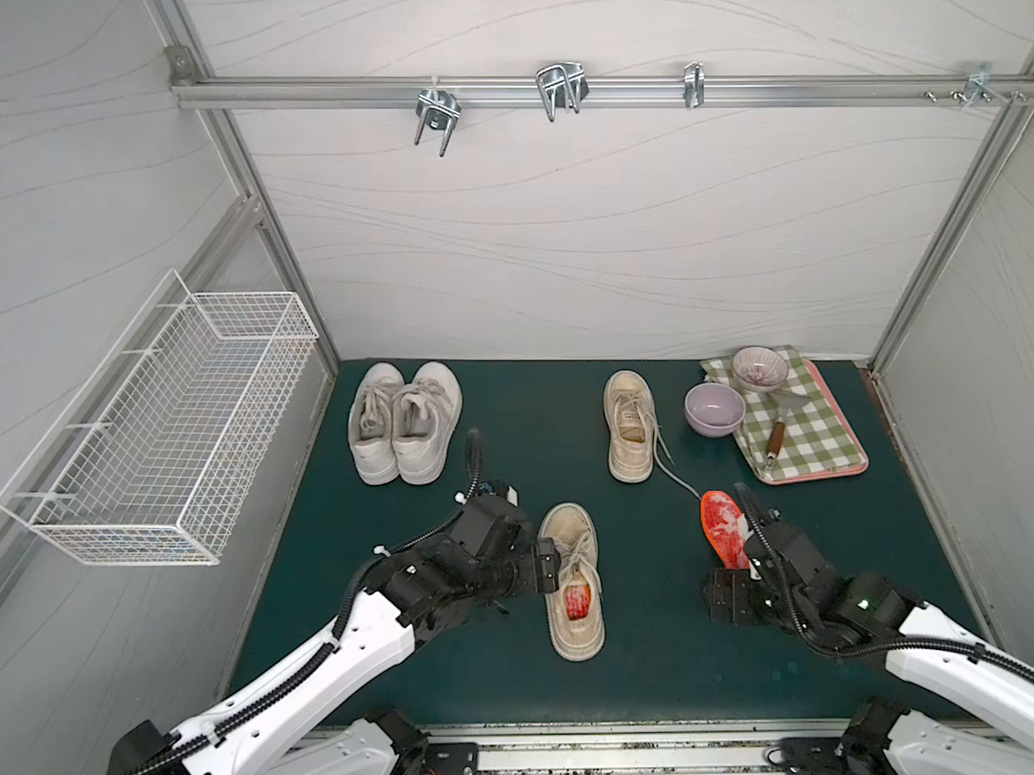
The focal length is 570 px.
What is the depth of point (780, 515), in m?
0.715
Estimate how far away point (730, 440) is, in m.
1.097
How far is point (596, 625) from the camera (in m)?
0.827
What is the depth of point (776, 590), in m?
0.620
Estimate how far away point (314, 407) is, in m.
1.197
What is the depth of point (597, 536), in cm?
96.8
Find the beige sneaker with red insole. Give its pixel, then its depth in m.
(628, 396), 1.079 m
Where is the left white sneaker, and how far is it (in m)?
(371, 426), 1.040 m
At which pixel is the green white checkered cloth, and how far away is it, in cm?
(803, 443), 109.9 cm
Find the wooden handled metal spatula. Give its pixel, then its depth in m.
(787, 403), 1.136 m
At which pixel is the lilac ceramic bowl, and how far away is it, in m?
(712, 409), 1.125 m
